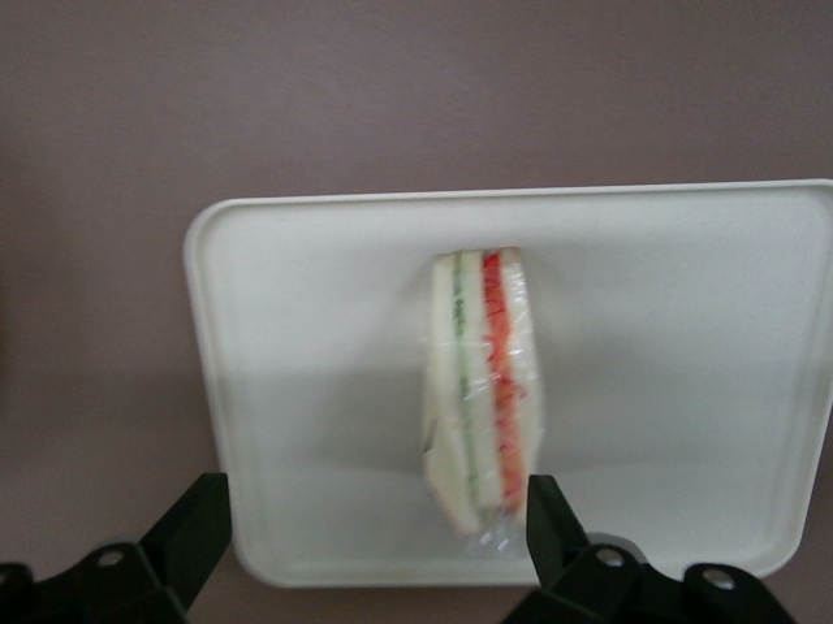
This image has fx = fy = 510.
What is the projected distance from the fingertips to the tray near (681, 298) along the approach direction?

14.1 centimetres

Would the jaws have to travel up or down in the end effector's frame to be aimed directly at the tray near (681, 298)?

Up

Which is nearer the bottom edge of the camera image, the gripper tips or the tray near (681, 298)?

The gripper tips

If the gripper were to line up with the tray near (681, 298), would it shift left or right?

Right

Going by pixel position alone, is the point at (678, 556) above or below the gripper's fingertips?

Below

